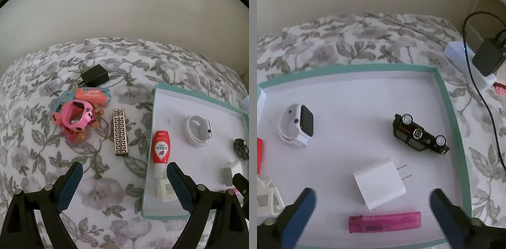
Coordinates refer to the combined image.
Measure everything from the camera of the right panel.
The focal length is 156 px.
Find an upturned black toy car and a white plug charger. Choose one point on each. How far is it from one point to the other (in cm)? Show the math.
Upturned black toy car: pixel (420, 134), depth ≈ 16.4 cm
White plug charger: pixel (380, 186), depth ≈ 14.9 cm
Offset across the image ≈ 6.9 cm
Depth offset = 16.4 - 14.9 = 1.5 cm
Straight-line distance = √(offset across the image² + depth offset²) = √(6.9² + 1.5²) = 7.1 cm
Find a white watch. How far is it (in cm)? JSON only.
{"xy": [298, 126], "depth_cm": 16.3}
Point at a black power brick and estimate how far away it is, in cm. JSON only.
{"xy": [490, 56], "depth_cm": 16.9}
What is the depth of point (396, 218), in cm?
15.3
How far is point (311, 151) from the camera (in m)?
0.19
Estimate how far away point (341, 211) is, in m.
0.17
